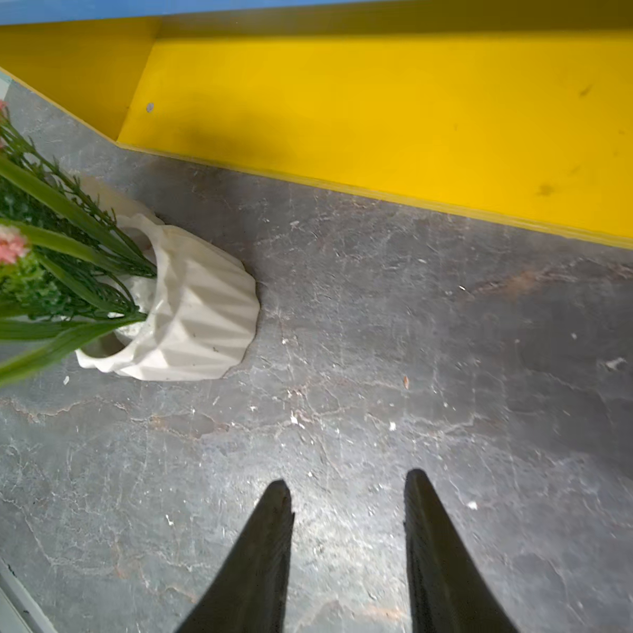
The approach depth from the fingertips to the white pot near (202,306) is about 120 millimeters.
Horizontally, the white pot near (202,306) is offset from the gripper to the left.
